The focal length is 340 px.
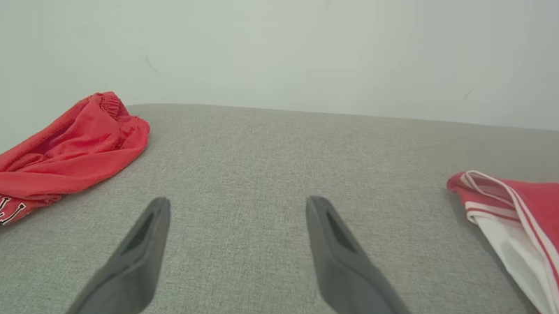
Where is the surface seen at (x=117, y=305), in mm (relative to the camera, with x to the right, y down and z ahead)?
(-35, 32, 66)

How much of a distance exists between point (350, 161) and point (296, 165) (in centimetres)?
5.6

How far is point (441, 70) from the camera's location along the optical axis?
2.100ft

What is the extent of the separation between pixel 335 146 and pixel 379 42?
12.51 inches

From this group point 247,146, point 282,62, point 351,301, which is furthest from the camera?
point 282,62

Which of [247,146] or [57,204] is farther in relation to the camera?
[247,146]

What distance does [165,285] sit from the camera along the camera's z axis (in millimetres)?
211

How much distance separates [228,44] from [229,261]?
48.9 cm

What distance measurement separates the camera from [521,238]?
24.7cm

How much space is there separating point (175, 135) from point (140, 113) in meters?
0.113

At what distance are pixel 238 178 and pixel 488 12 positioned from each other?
0.526 m

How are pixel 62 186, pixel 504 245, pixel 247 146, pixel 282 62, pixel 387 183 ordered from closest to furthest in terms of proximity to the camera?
pixel 504 245, pixel 62 186, pixel 387 183, pixel 247 146, pixel 282 62

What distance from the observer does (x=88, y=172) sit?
0.300 m

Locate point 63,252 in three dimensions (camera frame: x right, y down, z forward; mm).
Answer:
(-162, 71, 230)

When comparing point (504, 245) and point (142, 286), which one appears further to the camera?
point (504, 245)

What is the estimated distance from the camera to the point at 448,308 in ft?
0.701

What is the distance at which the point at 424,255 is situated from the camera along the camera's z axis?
24.8 cm

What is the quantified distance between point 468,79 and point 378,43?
0.170 meters

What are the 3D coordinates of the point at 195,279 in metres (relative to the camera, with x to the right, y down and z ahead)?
(-0.056, 0.082, 0.217)

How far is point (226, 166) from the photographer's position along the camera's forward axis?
0.334 metres

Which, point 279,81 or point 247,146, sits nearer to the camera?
point 247,146

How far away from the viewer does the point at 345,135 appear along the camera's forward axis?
419 mm

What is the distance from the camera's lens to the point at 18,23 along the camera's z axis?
0.624 m
